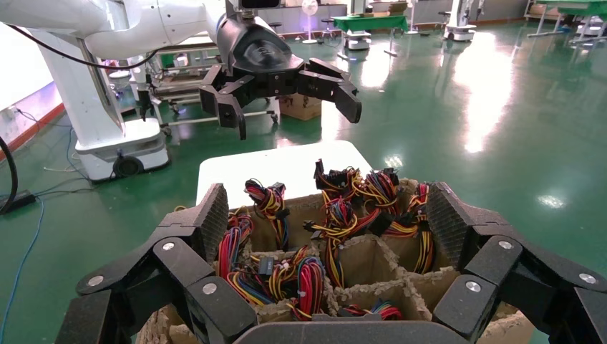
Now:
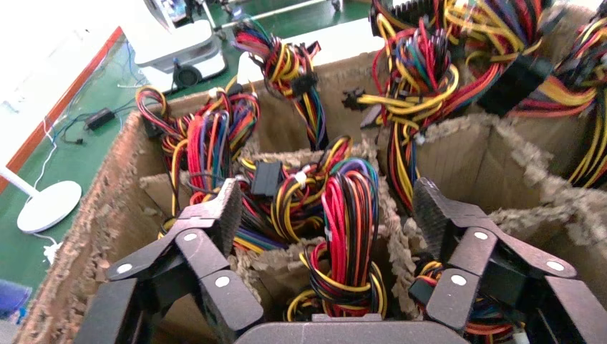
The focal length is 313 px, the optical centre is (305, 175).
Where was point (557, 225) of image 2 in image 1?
[399, 288]
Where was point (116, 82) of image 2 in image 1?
[39, 163]
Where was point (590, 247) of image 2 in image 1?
[410, 297]
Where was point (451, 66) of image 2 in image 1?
[353, 213]
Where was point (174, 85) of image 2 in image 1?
[113, 174]
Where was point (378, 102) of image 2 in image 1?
[321, 229]
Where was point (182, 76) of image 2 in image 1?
[123, 166]
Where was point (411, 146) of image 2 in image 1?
[337, 250]
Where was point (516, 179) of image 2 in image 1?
[387, 268]
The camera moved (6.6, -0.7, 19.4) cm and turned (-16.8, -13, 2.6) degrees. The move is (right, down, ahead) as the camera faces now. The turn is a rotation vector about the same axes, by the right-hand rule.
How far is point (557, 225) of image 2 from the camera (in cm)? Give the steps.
In image 1: (399, 288)
Lens distortion: small
With the camera's turn undone = (399, 288) rotated by (16.8, 13, -2.6) degrees = (479, 191)
Disparity in x = 479 − 557 = -78 px
Pixels from centre = 479 − 305 = 174 px
Depth = (focal length × move right − pixels from centre × move ahead) ÷ disparity = (313 × 6.6 − 174 × 19.4) ÷ (-78) = (2065.8 − 3375.6) ÷ (-78) = -1309.8 ÷ (-78) = 16.8 cm
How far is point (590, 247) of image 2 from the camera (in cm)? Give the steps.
In image 1: (410, 297)
Lens distortion: small
With the camera's turn undone = (410, 297) rotated by (16.8, 13, -2.6) degrees = (490, 200)
Disparity in x = 490 − 590 = -100 px
Pixels from centre = 490 − 305 = 185 px
Depth = (focal length × move right − pixels from centre × move ahead) ÷ disparity = (313 × 6.6 − 185 × 19.4) ÷ (-100) = (2065.8 − 3589) ÷ (-100) = -1523.2 ÷ (-100) = 15.2 cm
